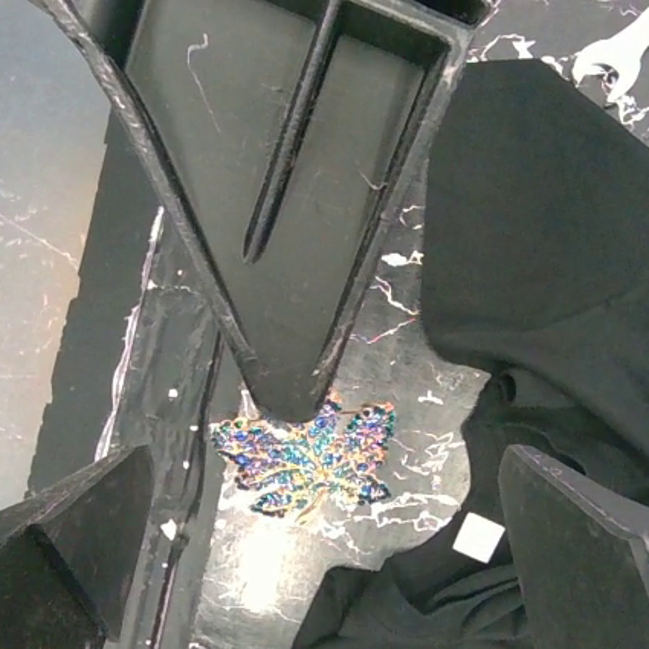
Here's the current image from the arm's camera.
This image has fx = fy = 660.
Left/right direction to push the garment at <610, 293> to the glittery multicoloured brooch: left.
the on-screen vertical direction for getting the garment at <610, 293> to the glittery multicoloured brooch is down
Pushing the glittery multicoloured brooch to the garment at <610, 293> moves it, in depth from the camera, farther
